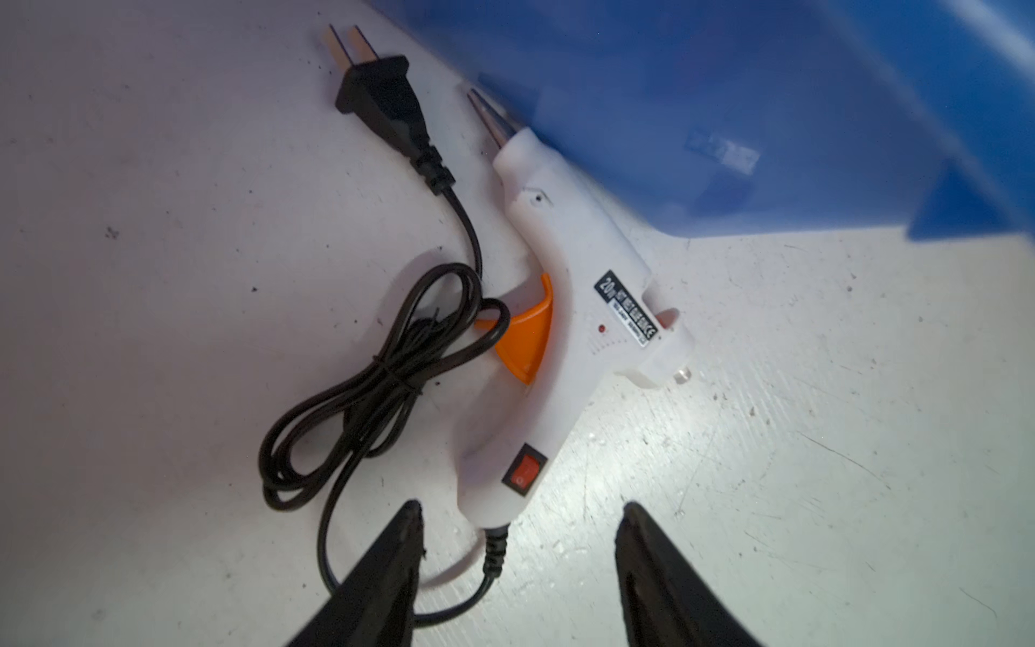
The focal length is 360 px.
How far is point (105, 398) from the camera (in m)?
0.126
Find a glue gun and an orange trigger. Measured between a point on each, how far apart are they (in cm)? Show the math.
Glue gun: at (591, 333), depth ≈ 13.2 cm
Orange trigger: at (523, 344), depth ≈ 13.8 cm
Offset in the image plane ≈ 2.5 cm
Depth offset = 13.8 - 13.2 = 0.6 cm
Distance = √(offset in the image plane² + depth offset²) = √(2.5² + 0.6²) = 2.6 cm
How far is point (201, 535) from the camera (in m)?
0.132
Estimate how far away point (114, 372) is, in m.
0.127
